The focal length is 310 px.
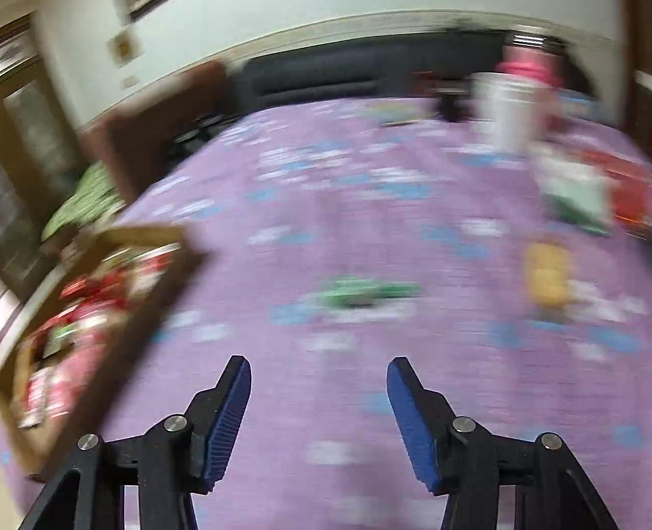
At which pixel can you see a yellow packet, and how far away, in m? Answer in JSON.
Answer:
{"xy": [546, 277], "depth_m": 0.206}

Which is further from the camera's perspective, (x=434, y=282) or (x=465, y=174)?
(x=465, y=174)

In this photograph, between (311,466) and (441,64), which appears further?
(441,64)

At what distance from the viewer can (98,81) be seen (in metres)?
1.90

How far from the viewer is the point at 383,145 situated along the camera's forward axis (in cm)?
43.0

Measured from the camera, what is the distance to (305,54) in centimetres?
132.9

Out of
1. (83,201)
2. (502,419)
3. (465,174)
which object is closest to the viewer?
(502,419)

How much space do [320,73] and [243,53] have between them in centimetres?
64.5

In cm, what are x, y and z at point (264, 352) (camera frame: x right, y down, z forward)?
(-4.7, 6.6, 22.7)

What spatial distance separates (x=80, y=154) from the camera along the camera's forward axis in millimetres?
2369

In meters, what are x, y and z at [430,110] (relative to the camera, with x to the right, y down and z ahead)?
(0.196, -0.291, 0.512)

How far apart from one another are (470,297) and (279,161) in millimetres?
355

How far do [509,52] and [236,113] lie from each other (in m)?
1.44

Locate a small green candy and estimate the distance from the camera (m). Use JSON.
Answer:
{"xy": [363, 292], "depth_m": 0.247}

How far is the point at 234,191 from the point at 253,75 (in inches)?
55.27

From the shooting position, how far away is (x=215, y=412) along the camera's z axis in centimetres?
7.6

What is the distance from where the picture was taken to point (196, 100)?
1.43 metres

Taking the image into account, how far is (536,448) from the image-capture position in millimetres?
58

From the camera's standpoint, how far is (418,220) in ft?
0.97
